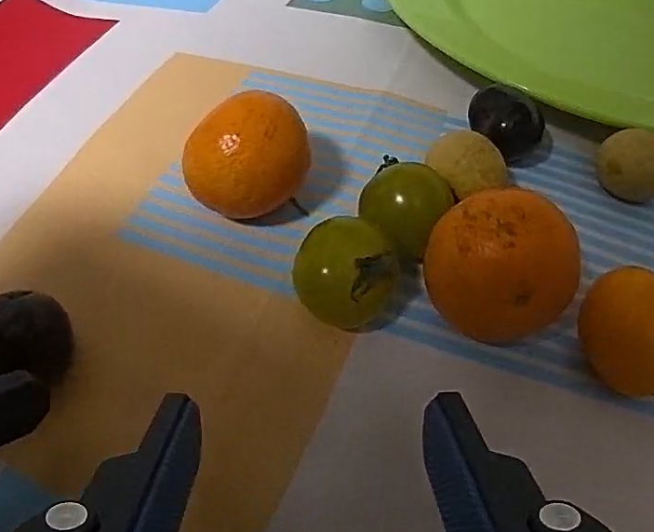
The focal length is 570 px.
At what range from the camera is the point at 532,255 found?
13.2 cm

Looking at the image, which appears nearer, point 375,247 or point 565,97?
point 375,247

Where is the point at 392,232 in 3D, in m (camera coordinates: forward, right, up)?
(0.158, 0.018, 0.009)

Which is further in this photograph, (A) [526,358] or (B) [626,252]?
(B) [626,252]

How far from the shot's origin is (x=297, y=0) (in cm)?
27.1

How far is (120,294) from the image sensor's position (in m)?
0.167

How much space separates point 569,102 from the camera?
0.191 m

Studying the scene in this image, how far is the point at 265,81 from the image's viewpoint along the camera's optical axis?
229mm

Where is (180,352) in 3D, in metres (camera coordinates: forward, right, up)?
(0.155, -0.041, -0.024)

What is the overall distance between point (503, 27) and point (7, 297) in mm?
236

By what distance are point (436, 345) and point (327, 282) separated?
3.6 cm

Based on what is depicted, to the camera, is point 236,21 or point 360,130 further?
point 236,21

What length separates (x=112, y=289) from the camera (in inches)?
6.62

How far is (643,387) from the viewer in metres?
0.132

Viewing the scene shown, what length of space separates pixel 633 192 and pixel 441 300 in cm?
9.0

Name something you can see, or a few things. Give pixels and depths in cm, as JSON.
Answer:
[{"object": "green plate", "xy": [579, 22], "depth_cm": 25.5}]

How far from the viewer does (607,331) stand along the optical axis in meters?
0.135

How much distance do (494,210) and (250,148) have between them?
0.229 ft
